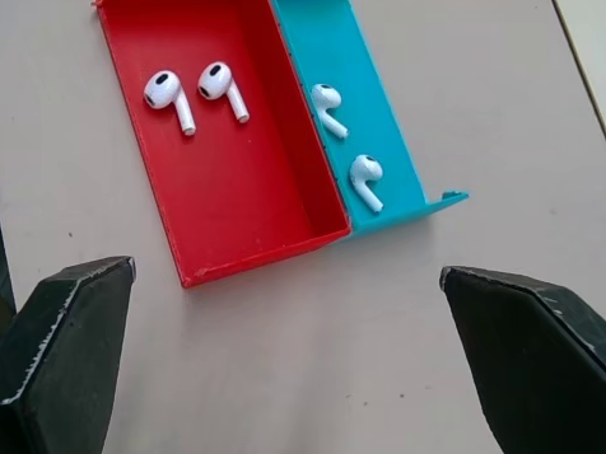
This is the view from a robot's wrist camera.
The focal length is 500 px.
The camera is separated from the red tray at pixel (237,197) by 238 mm.
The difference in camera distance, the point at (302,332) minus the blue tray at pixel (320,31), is -53 mm.
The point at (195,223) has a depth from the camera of 226 mm.
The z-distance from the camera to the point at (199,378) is 209 mm.
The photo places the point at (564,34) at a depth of 389 mm.
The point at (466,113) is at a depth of 321 mm.
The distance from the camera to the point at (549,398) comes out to 74 mm.
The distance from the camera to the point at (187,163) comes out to 233 mm.
